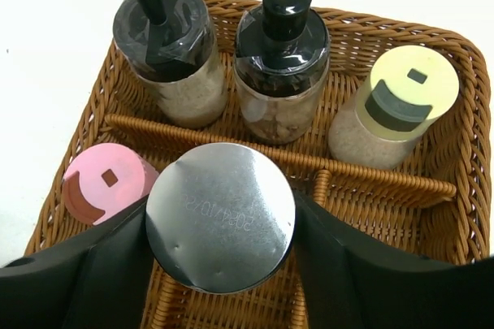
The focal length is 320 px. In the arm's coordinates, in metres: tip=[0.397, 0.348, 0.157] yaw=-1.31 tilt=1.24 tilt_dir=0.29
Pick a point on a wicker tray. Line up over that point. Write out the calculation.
Wicker tray: at (427, 208)
Where the gripper would land: (224, 200)
Offset right in the image ≈ 0.143 m
Offset up in the image ≈ 0.015 m (measured parallel to the ground, though from here the point appears below the landing spot)
Image right, in the arm's axes = (cos(yaw), sin(yaw)) = (cos(-1.31), sin(-1.31)) = (0.258, -0.966)
Image up, in the arm's axes = (-sin(yaw), cos(yaw)) = (0.966, 0.258)
Move = offset right * image right + offset up * image up = 0.143 * (0.258, -0.966) + 0.015 * (0.966, 0.258) = (0.051, -0.134) m
Goal = tip + move = (0.397, 0.348) + (0.051, -0.134) = (0.448, 0.214) m
Length of the move = sqrt(0.051^2 + (-0.134)^2) = 0.143 m
Lined up before moving (within 0.02 m)? 0.143 >= 0.02, so no
